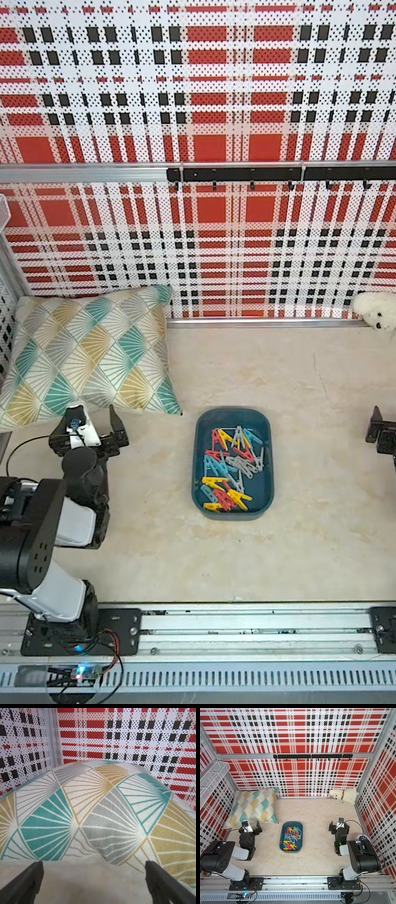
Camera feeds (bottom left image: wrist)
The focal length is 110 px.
### I need the distance between the fingertips and the pillow at pixel 87,818. Measure in mm.
The pillow at pixel 87,818 lies roughly 52mm from the fingertips.

